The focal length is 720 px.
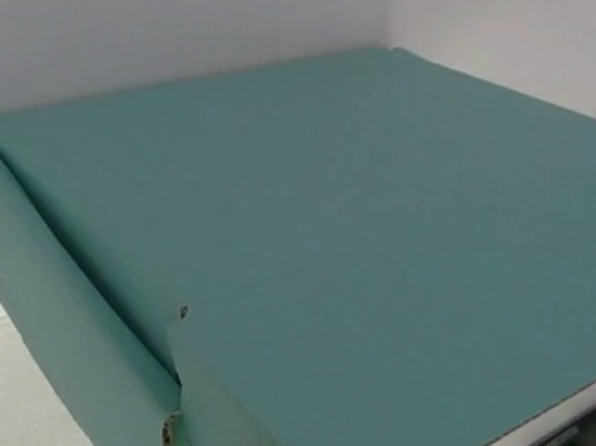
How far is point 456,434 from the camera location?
3.47 inches

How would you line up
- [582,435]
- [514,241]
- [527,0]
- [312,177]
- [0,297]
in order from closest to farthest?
[514,241] < [312,177] < [0,297] < [527,0] < [582,435]

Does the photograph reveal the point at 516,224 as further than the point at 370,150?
No

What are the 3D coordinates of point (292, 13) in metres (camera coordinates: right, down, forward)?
(-0.002, -0.065, 0.226)

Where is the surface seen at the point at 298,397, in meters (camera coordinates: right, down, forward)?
(0.000, 0.022, 0.091)

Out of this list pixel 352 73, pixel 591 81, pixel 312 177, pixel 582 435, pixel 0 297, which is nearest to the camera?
pixel 312 177

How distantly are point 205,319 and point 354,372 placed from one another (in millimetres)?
24

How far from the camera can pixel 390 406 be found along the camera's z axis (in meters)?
0.09

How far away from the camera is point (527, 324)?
0.11 meters

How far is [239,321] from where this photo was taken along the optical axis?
0.342ft

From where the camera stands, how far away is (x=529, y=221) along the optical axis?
0.446 ft

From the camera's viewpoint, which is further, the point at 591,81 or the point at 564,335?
the point at 591,81

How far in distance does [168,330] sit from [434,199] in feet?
0.21

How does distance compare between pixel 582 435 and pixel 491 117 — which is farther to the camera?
pixel 582 435

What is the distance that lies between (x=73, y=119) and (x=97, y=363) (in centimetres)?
7.4

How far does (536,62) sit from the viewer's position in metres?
0.33

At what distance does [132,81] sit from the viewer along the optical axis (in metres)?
0.20

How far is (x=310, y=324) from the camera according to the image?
0.10 metres

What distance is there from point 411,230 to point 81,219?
0.06 m

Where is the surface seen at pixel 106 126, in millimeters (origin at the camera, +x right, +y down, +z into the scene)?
(-46, -23, 172)

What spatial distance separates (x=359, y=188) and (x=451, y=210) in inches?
0.74

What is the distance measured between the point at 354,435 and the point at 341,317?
24 millimetres

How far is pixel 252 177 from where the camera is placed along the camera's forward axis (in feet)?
0.49
